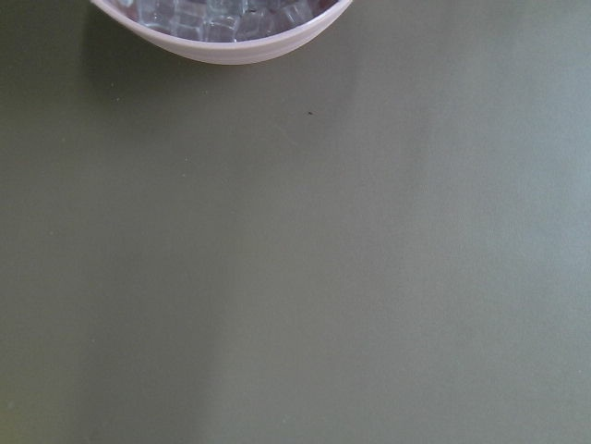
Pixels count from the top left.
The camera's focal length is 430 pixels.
Please give distance of the surface at (353, 353) from the surface at (102, 33). Report lengths in centimeters. -> 30.8
How far apart, point to point, are the surface at (531, 315) and the surface at (295, 183), in centimeters? -> 20.9
what depth is the surface at (341, 118) at
Report lengths in centimeters. -> 32.9
Quick one: depth of the surface at (353, 353), in centimeters? -> 32.3
Not the pixel distance, the real one: how far is the surface at (341, 118) from the surface at (387, 133), in centimeters? -> 3.8
